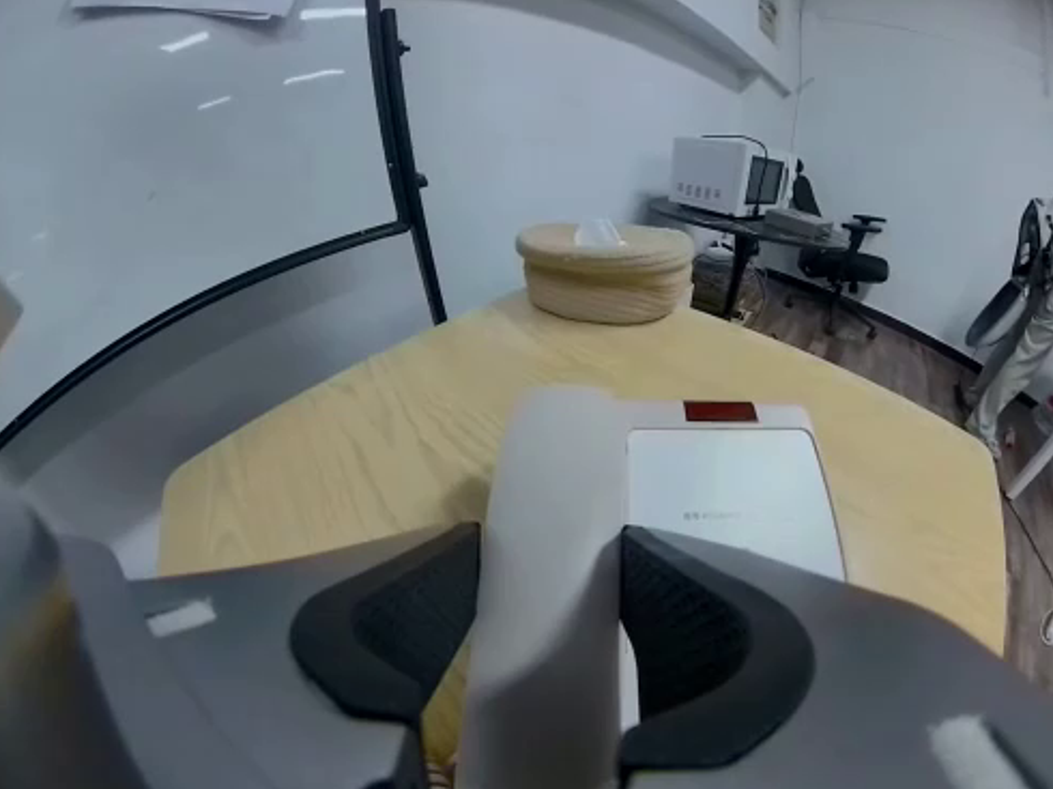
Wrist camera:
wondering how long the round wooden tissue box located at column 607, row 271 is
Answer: 188 mm
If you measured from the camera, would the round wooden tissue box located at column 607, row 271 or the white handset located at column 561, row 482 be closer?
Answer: the white handset
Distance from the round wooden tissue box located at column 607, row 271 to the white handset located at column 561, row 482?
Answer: 262 mm
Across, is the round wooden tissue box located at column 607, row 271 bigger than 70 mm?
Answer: yes
